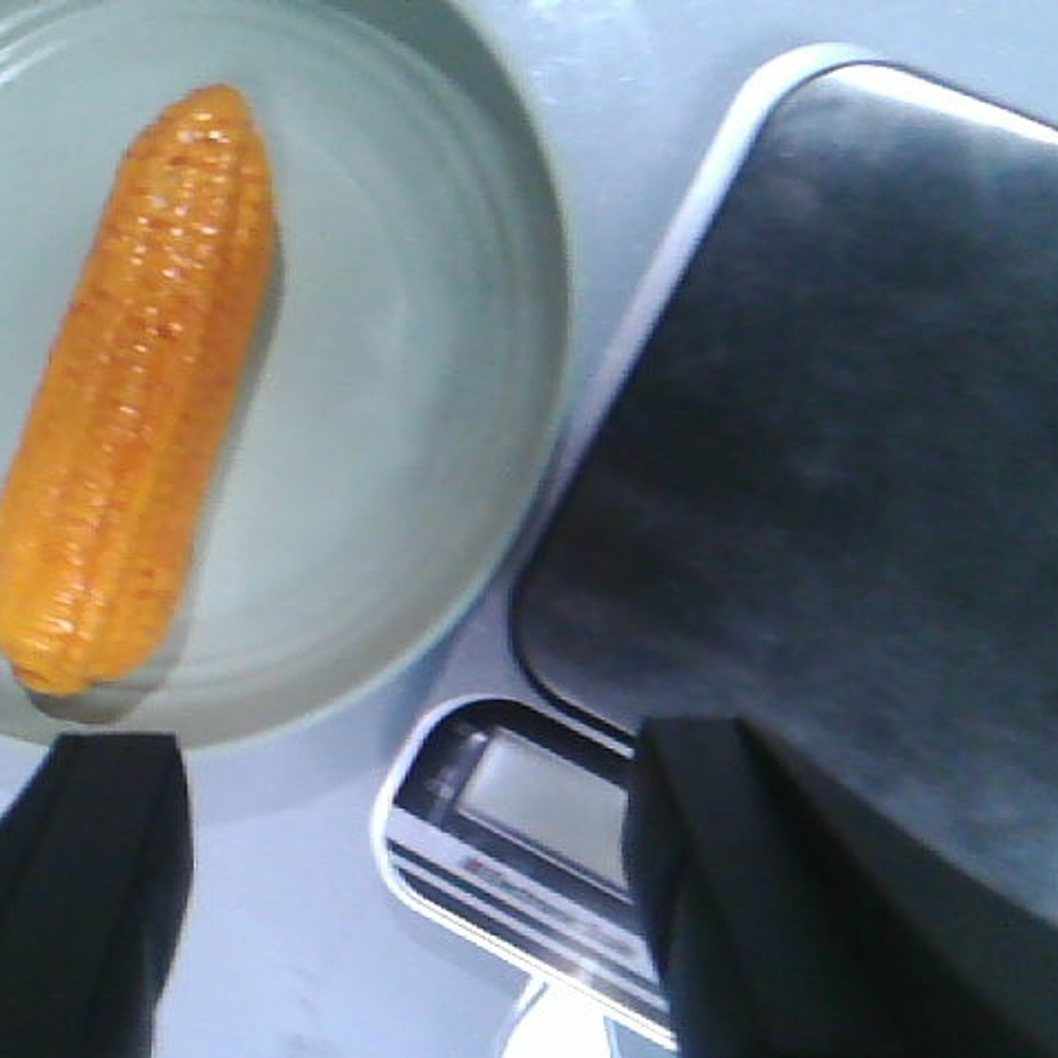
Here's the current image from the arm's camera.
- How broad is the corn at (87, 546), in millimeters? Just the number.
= 42
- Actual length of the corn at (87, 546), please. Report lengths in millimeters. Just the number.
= 137
